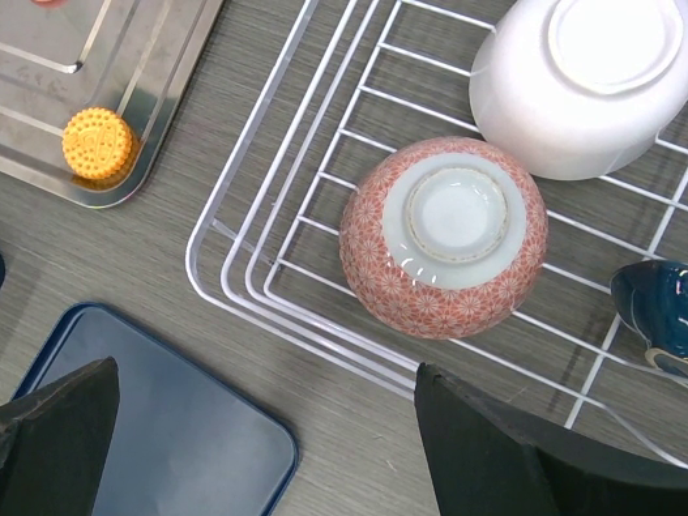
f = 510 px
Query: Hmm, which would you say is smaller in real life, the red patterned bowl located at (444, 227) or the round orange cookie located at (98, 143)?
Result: the round orange cookie
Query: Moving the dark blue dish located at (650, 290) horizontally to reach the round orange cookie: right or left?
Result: left
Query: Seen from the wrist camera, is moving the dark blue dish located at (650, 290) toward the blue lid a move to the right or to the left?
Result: left
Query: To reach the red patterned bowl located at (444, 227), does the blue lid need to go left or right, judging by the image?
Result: right
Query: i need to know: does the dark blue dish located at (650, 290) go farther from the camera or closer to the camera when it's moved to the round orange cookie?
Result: farther
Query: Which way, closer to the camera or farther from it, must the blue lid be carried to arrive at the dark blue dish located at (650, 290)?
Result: closer
